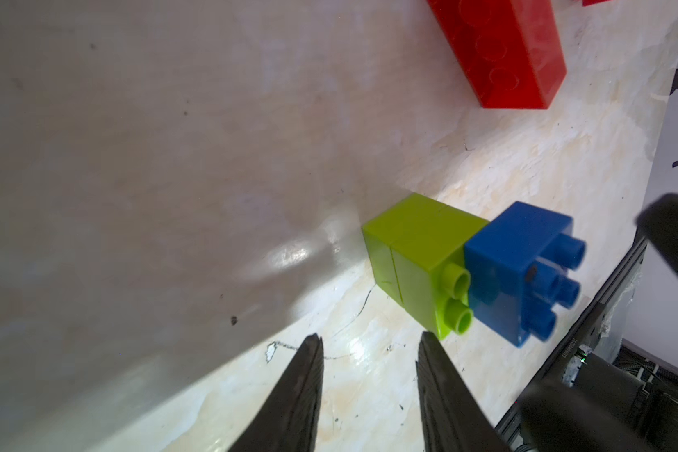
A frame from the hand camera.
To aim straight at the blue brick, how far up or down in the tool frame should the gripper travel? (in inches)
1.4 inches up
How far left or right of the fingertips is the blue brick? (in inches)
1.9 inches right
